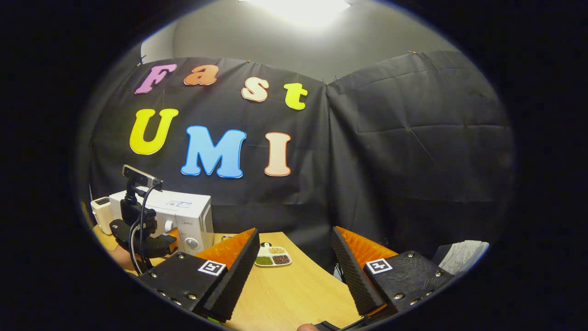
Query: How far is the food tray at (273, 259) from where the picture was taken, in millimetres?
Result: 506 millimetres
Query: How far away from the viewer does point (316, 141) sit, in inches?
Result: 38.7 inches
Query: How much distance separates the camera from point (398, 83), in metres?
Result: 0.528 metres
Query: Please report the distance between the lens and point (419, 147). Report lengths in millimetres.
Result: 484 millimetres
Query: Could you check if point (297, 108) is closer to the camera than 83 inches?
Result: Yep
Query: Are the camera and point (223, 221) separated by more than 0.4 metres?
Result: Yep
